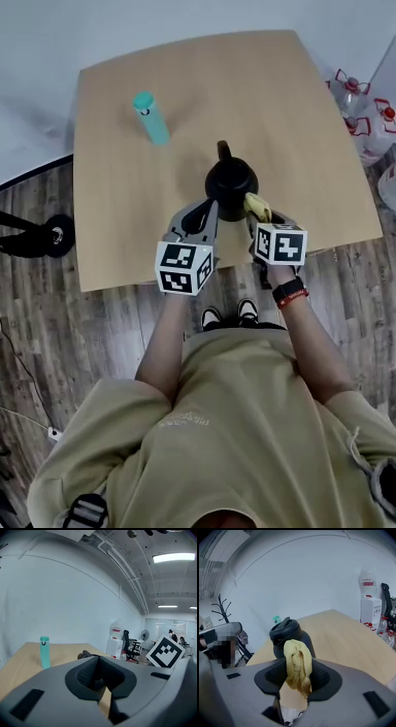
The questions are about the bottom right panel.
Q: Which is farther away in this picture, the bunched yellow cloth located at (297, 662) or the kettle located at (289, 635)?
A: The kettle.
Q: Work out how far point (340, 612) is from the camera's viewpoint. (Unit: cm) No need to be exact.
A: Estimated at 64 centimetres.
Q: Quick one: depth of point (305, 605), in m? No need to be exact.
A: The depth is 0.91 metres.
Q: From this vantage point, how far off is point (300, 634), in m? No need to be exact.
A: 0.16 metres or so.
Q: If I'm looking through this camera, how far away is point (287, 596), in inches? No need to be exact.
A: Around 35 inches.
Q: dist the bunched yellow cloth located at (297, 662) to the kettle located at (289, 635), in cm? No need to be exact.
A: Around 7 centimetres.
